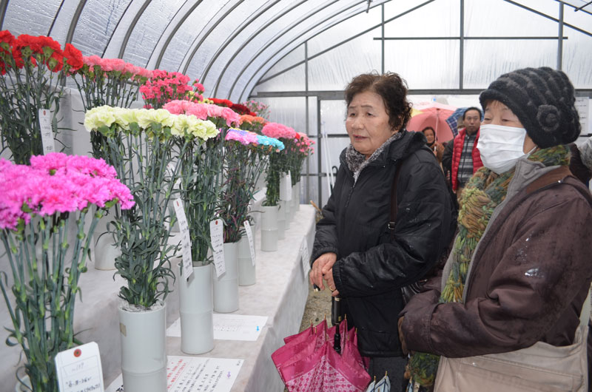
1. depth of the green patterned scarf @ [468, 238] relative to point [539, 208], how much more
Report lengths in meters. Reply in plain English.
The depth offset of the green patterned scarf @ [468, 238] relative to point [539, 208] is 0.23 m.
2. I want to know how far the paper label card @ [184, 239] is from the camera. Report lengths in meters. Reply in plain English.
In this image, the depth of the paper label card @ [184, 239] is roughly 1.63 m.
3. Distance of the paper label card @ [184, 239] relative to the white cylindrical vase @ [197, 311]? Report lengths in meters. Reply in plain English.
The distance separating the white cylindrical vase @ [197, 311] and the paper label card @ [184, 239] is roughly 0.29 m.
4. Can you tell how far the white cylindrical vase @ [197, 311] is from the camera? Report lengths in meters. Reply in plain English.
The white cylindrical vase @ [197, 311] has a depth from the camera of 1.80 m.
5. Camera-wise, the black knit hat or point [430, 249], which is closer? Reply in plain English.
Comparing the black knit hat with point [430, 249], the nearer to the camera is the black knit hat.
6. Which has the larger distance to the camera, the bouquet of flowers @ [148, 189] or point [416, 171]? Reply in plain English.
Ranking the bouquet of flowers @ [148, 189] and point [416, 171] by depth, the farther comes out as point [416, 171].
7. Estimate how far from the lens point [348, 333] is. Report lengths in meters. Reply in plain English.
In this image, the depth of point [348, 333] is roughly 2.07 m.
